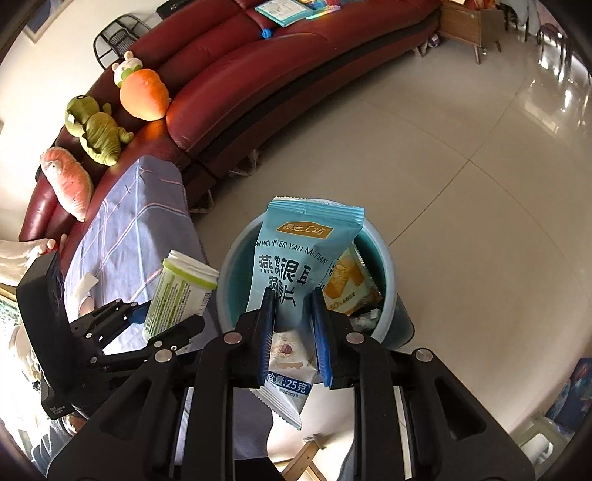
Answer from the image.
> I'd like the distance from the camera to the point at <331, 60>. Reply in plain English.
The range from the camera to the point at <331, 60> is 28.4 inches.
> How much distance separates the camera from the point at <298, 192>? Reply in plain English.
The range from the camera to the point at <298, 192> is 34.2 inches.
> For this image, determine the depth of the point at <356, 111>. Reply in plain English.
The depth at the point at <356, 111> is 36.3 inches.
